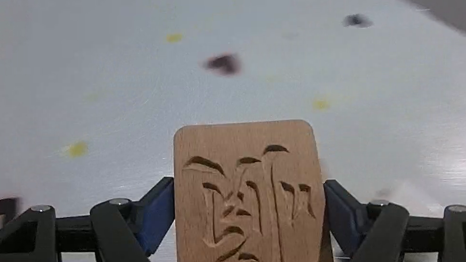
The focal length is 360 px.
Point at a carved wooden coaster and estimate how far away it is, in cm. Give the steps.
Location: (246, 182)
Opposite edges: (175, 207), (324, 200)
Apparent span = √((324 − 175)² + (207 − 200)²) = 149 px
Actual span ≈ 5.5 cm
Depth = focal length × actual span ÷ apparent span = 360 × 5.5 ÷ 149 = 13.3 cm
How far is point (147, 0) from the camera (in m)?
0.392
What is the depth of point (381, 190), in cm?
28.1
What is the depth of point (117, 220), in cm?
8.9
